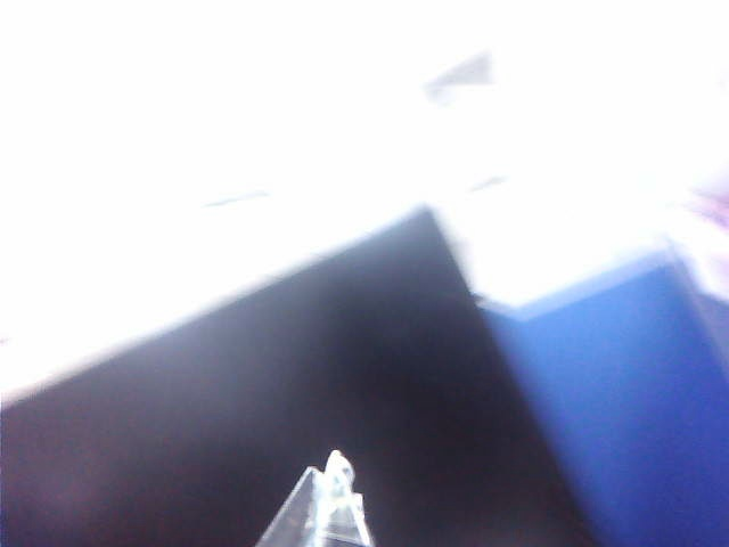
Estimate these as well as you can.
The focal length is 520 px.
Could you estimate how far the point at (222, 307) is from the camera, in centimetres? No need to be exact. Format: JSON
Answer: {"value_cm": 52}
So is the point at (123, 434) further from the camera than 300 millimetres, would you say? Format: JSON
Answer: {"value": true}
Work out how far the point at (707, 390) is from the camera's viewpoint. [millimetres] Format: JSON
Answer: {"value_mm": 476}
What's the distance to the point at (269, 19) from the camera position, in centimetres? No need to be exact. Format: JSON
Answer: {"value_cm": 121}
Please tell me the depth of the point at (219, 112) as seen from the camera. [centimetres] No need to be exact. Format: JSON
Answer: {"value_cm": 123}
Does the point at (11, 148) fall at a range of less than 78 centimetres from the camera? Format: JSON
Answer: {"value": false}
